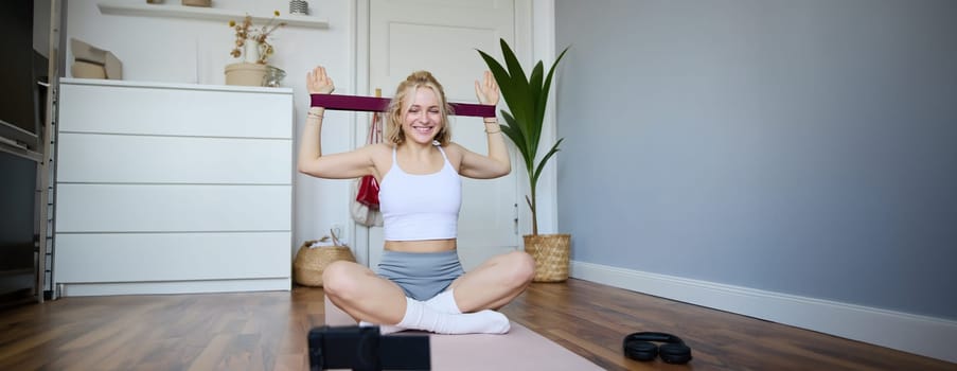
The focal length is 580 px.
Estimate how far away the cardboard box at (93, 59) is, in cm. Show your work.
Edges: (70, 65), (122, 65)
Actual size ≈ 27.7 cm
Size in pixels = 122 - 70 = 52 px
Depth = focal length * actual size / size in pixels = 580 * 27.7 / 52 = 309.0 cm
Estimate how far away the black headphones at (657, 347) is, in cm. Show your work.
Edges: (622, 344), (691, 350)
Actual size ≈ 17.6 cm
Size in pixels = sqrt((691 - 622)^2 + (350 - 344)^2) = 69 px
Depth = focal length * actual size / size in pixels = 580 * 17.6 / 69 = 147.9 cm
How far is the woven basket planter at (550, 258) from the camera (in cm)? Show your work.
Edges: (547, 233), (547, 282)
Actual size ≈ 28.7 cm
Size in pixels = 282 - 233 = 49 px
Depth = focal length * actual size / size in pixels = 580 * 28.7 / 49 = 339.7 cm
